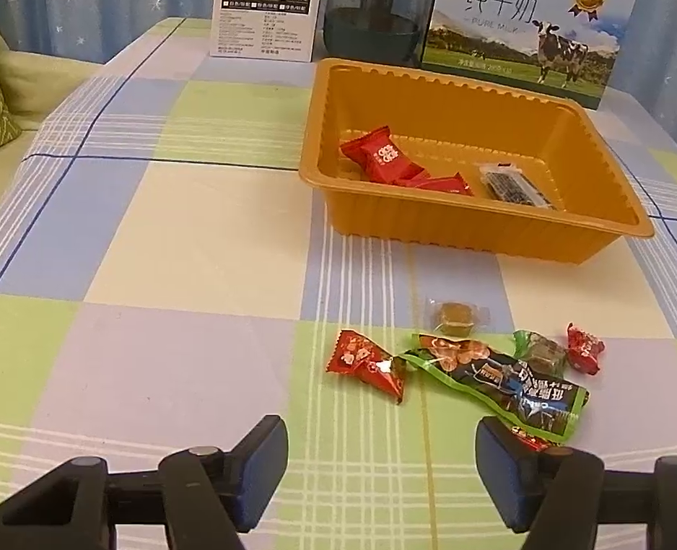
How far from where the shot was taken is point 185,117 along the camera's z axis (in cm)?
52.3

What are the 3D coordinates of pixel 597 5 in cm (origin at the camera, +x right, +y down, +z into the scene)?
(34.2, -37.1, 60.2)

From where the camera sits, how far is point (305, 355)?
1.078 ft

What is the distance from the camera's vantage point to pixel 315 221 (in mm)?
426

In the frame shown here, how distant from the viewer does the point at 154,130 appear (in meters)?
0.500

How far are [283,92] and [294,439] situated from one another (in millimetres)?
429

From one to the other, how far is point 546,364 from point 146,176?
35.6cm

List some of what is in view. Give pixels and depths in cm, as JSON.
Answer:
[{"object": "orange ribbed plastic tray", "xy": [610, 179], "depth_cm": 42.6}, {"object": "small red candy", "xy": [585, 346], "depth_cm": 33.4}, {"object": "long green foil packet", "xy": [499, 382], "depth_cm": 29.8}, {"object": "red foil candy", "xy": [363, 361], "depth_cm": 30.5}]

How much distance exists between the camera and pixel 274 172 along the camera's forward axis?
1.536 ft

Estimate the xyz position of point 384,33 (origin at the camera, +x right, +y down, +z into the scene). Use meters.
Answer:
(0.053, -0.307, 0.634)

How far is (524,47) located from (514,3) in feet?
0.217

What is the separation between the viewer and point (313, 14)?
63.1 cm

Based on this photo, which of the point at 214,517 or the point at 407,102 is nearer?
the point at 214,517

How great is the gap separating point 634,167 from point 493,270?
32.4 cm

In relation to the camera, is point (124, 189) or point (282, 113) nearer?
point (124, 189)

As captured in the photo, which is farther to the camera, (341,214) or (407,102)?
(407,102)

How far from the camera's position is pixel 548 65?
0.668 metres

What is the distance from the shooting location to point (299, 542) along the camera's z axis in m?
0.241
